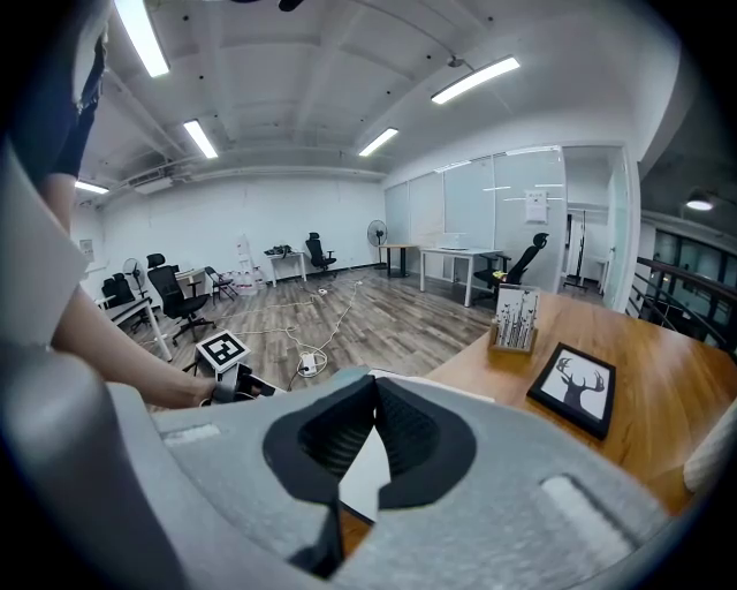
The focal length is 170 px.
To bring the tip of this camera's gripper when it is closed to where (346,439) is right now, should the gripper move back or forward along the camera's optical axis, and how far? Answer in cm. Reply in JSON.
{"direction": "back", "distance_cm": 3.4}

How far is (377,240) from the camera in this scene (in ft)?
17.03

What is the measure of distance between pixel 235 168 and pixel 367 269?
14.566 feet

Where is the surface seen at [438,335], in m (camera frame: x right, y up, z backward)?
(0.688, -0.472, -1.722)

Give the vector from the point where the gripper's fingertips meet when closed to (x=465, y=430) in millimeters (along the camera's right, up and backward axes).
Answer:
(41, 2, 58)

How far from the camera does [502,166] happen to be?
7.063ft

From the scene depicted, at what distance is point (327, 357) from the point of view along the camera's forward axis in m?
1.50

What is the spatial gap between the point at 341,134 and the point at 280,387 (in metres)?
5.12

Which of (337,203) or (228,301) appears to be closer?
(228,301)

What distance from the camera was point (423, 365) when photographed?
1325 millimetres

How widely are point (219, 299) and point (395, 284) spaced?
413.1 centimetres

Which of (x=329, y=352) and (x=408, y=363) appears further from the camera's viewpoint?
(x=329, y=352)

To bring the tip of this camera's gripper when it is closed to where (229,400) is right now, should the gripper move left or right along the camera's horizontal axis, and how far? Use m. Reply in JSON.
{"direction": "left", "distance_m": 0.182}

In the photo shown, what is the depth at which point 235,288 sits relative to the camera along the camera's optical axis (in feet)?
11.29

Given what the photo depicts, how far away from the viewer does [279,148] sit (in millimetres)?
3185

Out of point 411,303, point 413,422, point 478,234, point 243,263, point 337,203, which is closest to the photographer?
point 413,422

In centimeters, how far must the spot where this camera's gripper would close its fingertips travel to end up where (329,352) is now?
162.6

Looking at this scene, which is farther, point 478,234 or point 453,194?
point 453,194

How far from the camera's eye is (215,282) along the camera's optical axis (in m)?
3.02

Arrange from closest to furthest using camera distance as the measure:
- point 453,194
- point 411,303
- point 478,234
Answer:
point 411,303, point 478,234, point 453,194

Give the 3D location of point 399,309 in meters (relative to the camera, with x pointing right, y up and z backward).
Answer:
(0.379, -0.264, -2.439)

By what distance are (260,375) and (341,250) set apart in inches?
161.10

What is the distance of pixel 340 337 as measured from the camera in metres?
1.83

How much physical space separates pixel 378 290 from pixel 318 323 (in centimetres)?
143.5

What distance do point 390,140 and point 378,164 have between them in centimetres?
108.9

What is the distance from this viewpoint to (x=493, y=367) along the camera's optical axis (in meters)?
0.29

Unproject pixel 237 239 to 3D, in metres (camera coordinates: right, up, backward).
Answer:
(-3.319, 1.276, -3.567)
